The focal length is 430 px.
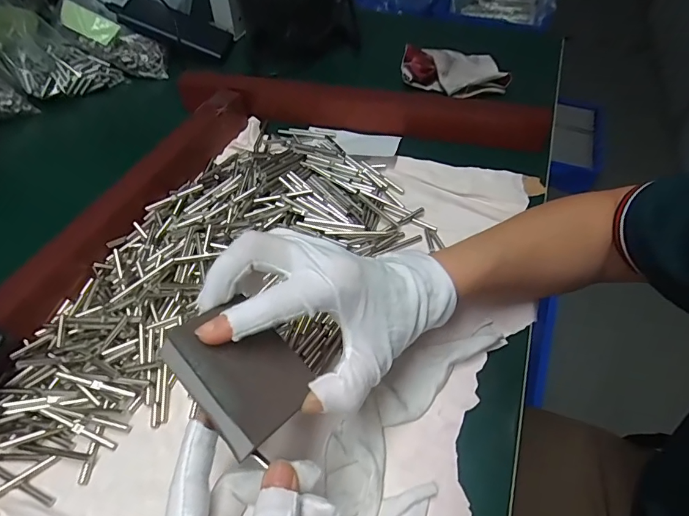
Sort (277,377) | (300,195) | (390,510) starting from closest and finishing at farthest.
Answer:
(277,377)
(390,510)
(300,195)

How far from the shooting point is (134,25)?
0.55 meters

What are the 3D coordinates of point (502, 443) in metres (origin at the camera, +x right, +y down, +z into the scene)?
(0.102, 0.120, 0.276)

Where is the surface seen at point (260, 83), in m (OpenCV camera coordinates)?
(-0.089, -0.187, 0.470)

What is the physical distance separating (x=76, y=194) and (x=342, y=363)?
0.53 meters

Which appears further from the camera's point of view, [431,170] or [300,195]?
[431,170]

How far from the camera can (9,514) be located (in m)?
0.26

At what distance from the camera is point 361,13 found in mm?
576

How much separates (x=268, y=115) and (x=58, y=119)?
0.26 meters

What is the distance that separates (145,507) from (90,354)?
0.11 meters

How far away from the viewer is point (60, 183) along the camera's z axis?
57.4cm

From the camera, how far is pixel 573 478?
461mm

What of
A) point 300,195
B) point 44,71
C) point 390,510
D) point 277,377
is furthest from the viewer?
point 44,71

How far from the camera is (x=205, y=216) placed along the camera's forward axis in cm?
39.1

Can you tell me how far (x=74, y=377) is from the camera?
299 millimetres

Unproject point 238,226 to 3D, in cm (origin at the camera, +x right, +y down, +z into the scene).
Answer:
(-9.1, -2.7, 37.5)

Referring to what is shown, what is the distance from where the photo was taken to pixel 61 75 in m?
0.52

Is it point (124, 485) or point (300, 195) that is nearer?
point (124, 485)

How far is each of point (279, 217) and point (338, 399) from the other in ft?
0.68

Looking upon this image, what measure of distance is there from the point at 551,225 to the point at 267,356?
0.22m

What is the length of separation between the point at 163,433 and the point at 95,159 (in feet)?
1.42

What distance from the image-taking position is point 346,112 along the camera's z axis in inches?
18.47

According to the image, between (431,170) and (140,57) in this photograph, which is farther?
(140,57)
